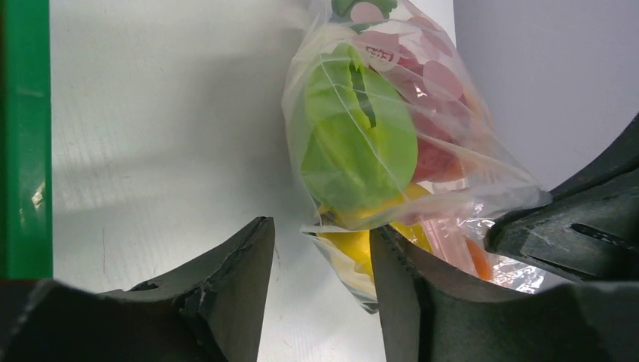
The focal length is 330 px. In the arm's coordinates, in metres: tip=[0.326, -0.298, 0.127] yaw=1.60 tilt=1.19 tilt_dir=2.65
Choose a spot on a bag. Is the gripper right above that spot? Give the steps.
Bag: at (402, 162)
Going straight down, the gripper lands at: (321, 224)
Gap right in the image ≈ 0.021 m
Gap up in the image ≈ 0.028 m
Image right, in the arm's axes = (cos(yaw), sin(yaw)) = (cos(1.60), sin(1.60)) = (-0.029, 1.000)
Image up, in the arm's axes = (-sin(yaw), cos(yaw)) = (-1.000, -0.029)
Move = gap right × image right + gap up × image up = 0.021 × (-0.029, 1.000) + 0.028 × (-1.000, -0.029) = (-0.029, 0.020) m
New position = tip + move = (0.326, -0.298) + (-0.029, 0.020) = (0.297, -0.278) m
Length of the move = √((-0.029)² + 0.020²) = 0.035 m
Lined up (within 0.02 m)? 0.035 ≥ 0.02, so no
